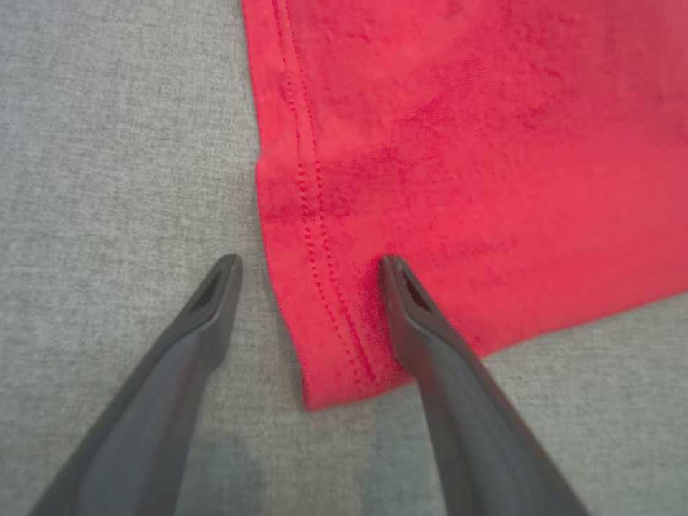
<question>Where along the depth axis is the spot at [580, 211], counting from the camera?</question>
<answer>0.126 meters</answer>
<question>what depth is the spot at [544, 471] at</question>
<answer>0.057 meters</answer>
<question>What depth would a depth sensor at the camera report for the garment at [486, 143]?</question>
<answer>0.125 meters</answer>
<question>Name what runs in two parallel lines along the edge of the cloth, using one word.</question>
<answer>Stitching</answer>
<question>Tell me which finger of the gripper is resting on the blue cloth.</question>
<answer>The cloth is red, not blue.</answer>
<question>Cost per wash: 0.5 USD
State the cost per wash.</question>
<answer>0.5 USD</answer>
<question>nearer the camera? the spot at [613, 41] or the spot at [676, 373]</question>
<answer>The spot at [676, 373]</answer>
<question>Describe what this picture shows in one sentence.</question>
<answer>Two dark gripper fingers are positioned near the corner of a piece of red fabric lying on a grey woven-looking surface.</answer>
